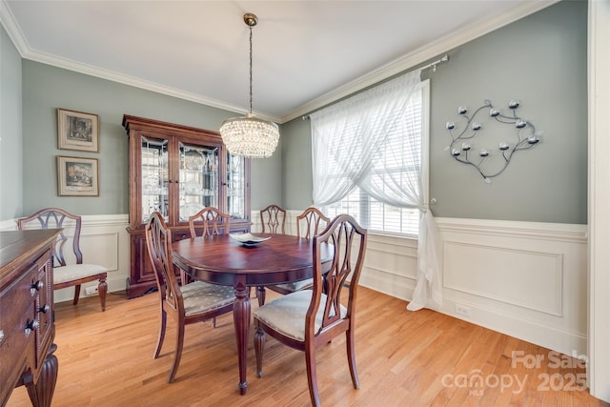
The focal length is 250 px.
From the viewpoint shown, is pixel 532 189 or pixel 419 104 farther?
pixel 419 104

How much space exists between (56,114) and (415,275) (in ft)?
13.5

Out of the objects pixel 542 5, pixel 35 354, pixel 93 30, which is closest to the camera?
pixel 35 354

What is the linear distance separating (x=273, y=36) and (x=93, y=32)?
1597 mm

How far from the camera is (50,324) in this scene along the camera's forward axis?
1105 mm

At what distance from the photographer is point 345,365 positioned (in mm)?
1655

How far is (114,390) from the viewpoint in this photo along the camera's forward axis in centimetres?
142

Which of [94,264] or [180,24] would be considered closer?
[180,24]

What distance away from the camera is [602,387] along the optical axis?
138 cm

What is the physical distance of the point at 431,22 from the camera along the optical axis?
82.2 inches

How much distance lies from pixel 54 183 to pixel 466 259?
4177 millimetres

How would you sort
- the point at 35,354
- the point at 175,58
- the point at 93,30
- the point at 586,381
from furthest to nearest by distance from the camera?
the point at 175,58 → the point at 93,30 → the point at 586,381 → the point at 35,354

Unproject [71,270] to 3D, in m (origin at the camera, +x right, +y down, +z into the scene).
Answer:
(-2.18, 0.62, 2.30)

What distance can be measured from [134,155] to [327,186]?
2.35 meters

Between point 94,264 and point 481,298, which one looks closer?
point 481,298

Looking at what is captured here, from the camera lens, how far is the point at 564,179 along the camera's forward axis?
1771 mm

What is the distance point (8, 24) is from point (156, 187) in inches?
67.3

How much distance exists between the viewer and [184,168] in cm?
311

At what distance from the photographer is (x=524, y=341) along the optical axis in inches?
74.9

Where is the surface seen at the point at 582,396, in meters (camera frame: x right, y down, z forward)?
(1.58, 1.10, 1.40)

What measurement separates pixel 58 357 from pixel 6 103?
210 centimetres

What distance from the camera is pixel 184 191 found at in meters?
3.12

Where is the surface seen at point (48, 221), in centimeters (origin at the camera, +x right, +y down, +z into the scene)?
(-257, 18, 246)
